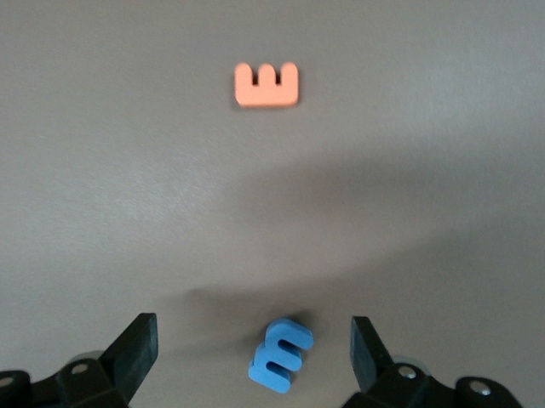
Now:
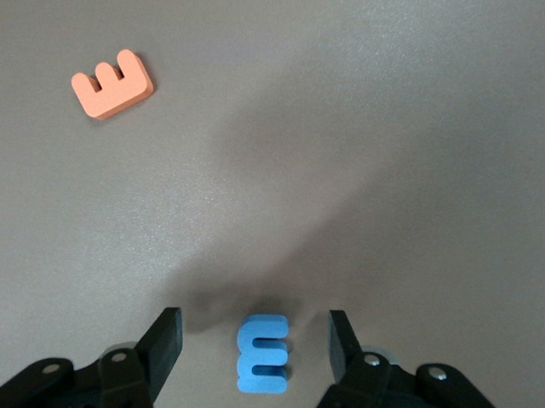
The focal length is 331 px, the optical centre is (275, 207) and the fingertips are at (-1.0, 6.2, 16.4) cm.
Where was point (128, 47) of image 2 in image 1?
[293, 60]
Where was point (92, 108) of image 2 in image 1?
[241, 95]
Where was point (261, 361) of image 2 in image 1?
[277, 360]
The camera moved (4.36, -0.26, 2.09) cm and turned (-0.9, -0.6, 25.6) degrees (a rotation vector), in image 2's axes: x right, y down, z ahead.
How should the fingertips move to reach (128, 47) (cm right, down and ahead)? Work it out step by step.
Match in image 1: (293, 60)
Lens distortion: small
Without the rotation = (293, 60) rotated by (0.9, 0.6, -25.6) degrees = (230, 60)
Shift in x = 230 - 128 = 102 px
Pixels from centre = 230 - 275 = -45 px
Depth = (focal length × move right - pixels from centre × move ahead) / shift = (331 × 4.36 - (-45) × 2.09) / 102 = (1443.16 - (-94.05)) / 102 = 1537.21 / 102 = 15.1 cm
Right of the camera ≈ -6.7 cm
Down from the camera ≈ -7.4 cm
Offset = (right, down, depth) - fingertips = (-6.7, -7.4, 15.1) - (-1.0, 6.2, 16.4) = (-5.7, -13.6, -1.3) cm
If I closed now, would that point be between the fingertips? no
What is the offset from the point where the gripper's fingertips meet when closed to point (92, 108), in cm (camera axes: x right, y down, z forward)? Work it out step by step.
Match in image 1: (241, 95)
Lens distortion: small
Without the rotation = (241, 95) rotated by (0.9, 0.6, -25.6) degrees = (198, 115)
Shift in x = 198 - 92 = 106 px
Pixels from centre = 198 - 275 = -77 px
Depth = (focal length × move right - pixels from centre × move ahead) / shift = (331 × 4.36 - (-77) × 2.09) / 106 = (1443.16 - (-160.93)) / 106 = 1604.09 / 106 = 15.1 cm
Right of the camera = (x - centre x) × depth / focal length = (92 - 275) × 15.1 / 331 = -8.3 cm
Down from the camera = (y - centre y) × depth / focal length = (108 - 207) × 15.1 / 331 = -4.5 cm
Offset = (right, down, depth) - fingertips = (-8.3, -4.5, 15.1) - (-1.0, 6.2, 16.4) = (-7.3, -10.7, -1.3) cm
If I closed now, would that point be between the fingertips? no
